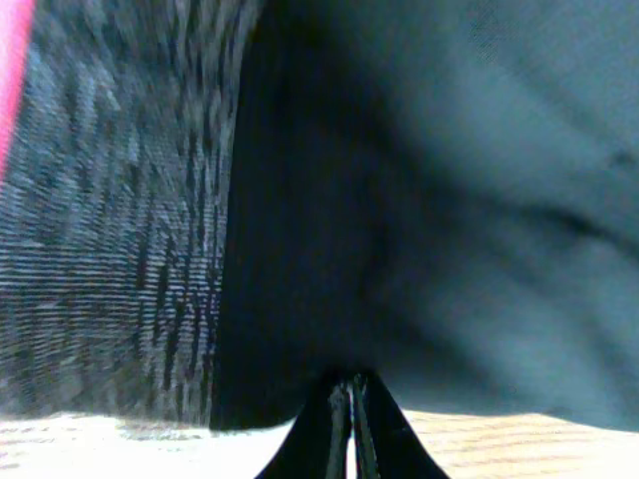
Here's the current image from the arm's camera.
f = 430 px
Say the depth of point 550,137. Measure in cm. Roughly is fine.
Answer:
approximately 12cm
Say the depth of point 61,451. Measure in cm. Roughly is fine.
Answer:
approximately 11cm
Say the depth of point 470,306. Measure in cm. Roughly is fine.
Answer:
approximately 12cm
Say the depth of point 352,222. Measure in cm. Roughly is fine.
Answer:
approximately 11cm
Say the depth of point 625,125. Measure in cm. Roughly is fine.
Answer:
approximately 12cm
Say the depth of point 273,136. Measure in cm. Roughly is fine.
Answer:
approximately 11cm
